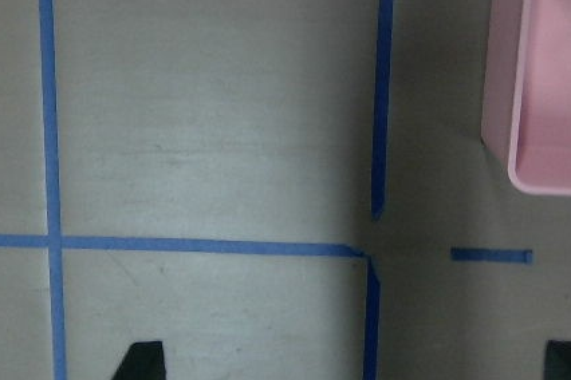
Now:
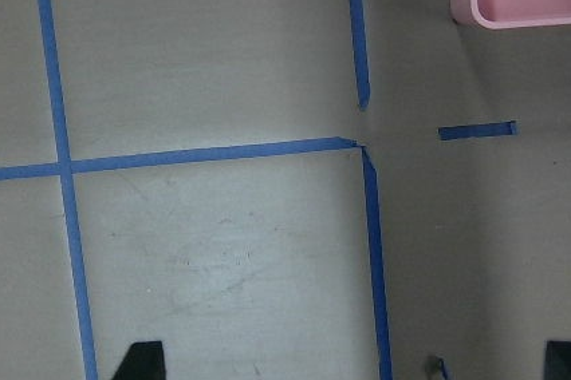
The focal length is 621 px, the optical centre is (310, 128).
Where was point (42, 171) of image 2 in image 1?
[29, 243]
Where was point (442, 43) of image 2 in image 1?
[467, 162]
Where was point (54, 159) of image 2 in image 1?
[43, 232]
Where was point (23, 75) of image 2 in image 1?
[19, 142]
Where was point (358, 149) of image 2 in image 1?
[364, 259]
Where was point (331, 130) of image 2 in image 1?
[339, 237]
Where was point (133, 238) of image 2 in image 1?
[119, 321]
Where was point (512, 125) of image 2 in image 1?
[528, 254]
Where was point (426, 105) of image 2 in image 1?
[441, 223]
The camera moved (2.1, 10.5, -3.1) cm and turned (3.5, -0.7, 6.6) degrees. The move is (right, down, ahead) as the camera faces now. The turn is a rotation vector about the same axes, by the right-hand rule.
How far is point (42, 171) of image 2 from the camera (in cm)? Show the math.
In image 1: (29, 243)
Lens distortion: small
With the camera's turn undone = (29, 243) rotated by (-3.5, 0.7, -6.6) degrees = (51, 314)
Shift in y = 314 - 171 = 143 px
Pixels from centre = 314 - 128 = 186 px
Depth = (focal length * move down - pixels from centre * move ahead) / shift = (621 * 10.5 - 186 * (-3.1)) / 143 = (6520.5 - (-576.6)) / 143 = 7097.1 / 143 = 49.6 cm
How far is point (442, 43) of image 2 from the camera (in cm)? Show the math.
In image 1: (467, 162)
Lens distortion: small
With the camera's turn undone = (467, 162) rotated by (-3.5, 0.7, -6.6) degrees = (481, 181)
Shift in y = 181 - 43 = 138 px
Pixels from centre = 181 - 128 = 53 px
Depth = (focal length * move down - pixels from centre * move ahead) / shift = (621 * 10.5 - 53 * (-3.1)) / 138 = (6520.5 - (-164.3)) / 138 = 6684.8 / 138 = 48.4 cm
